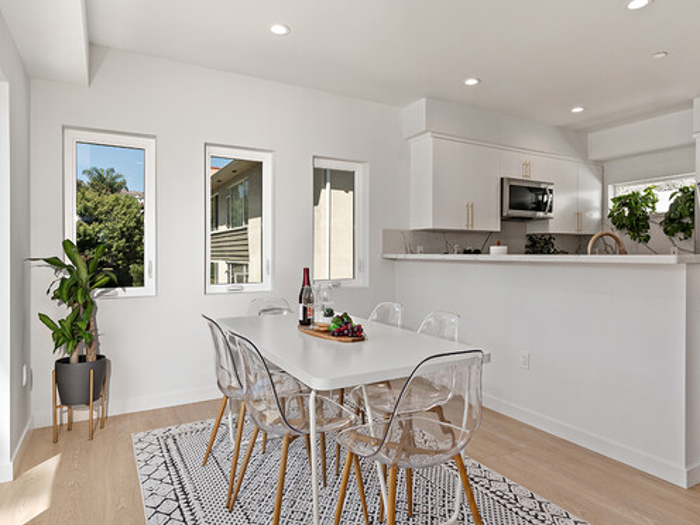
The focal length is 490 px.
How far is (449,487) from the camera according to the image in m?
2.35

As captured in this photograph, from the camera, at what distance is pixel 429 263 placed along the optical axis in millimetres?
4271

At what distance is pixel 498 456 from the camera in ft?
8.96

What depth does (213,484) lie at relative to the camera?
94.7 inches

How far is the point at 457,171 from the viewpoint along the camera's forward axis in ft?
15.2

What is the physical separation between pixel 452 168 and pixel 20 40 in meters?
3.35

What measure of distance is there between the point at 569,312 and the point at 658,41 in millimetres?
1912

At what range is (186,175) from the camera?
12.1 feet

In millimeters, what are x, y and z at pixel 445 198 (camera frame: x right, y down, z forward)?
(899, -603, 4581)

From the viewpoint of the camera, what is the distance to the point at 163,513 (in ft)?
7.12

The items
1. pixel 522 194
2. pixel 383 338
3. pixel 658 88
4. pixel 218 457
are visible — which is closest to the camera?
pixel 383 338

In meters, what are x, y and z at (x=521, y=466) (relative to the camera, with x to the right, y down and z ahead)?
(0.93, 1.10, 2.62)

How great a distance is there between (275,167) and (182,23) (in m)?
1.27

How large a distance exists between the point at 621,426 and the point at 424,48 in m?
2.70

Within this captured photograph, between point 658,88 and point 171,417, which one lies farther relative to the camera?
point 658,88

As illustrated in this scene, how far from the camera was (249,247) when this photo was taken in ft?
13.4

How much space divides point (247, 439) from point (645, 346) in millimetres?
2312

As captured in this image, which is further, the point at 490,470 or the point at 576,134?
the point at 576,134

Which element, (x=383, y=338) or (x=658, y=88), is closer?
(x=383, y=338)

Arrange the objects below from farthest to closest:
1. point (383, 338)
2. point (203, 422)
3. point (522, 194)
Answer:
1. point (522, 194)
2. point (203, 422)
3. point (383, 338)

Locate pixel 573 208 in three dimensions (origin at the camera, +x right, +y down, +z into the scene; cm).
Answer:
(255, -62, 550)

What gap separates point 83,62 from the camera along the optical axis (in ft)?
9.76

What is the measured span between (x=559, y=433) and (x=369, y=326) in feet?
4.85
